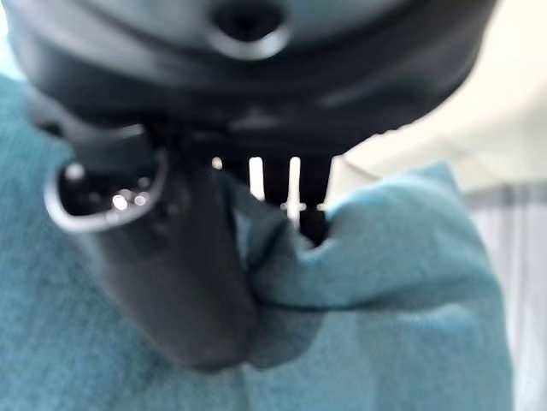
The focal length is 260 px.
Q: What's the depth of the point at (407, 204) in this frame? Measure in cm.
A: The point at (407, 204) sits about 11.2 cm away.
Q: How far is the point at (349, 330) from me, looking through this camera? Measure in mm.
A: It's 103 mm away.
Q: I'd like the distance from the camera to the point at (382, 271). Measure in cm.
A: It's roughly 10.2 cm from the lens.
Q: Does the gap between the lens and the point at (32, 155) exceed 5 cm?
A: Yes
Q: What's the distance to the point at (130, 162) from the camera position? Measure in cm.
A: Close to 6.4 cm.
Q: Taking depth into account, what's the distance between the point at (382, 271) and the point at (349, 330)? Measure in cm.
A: It comes to 2.7 cm.
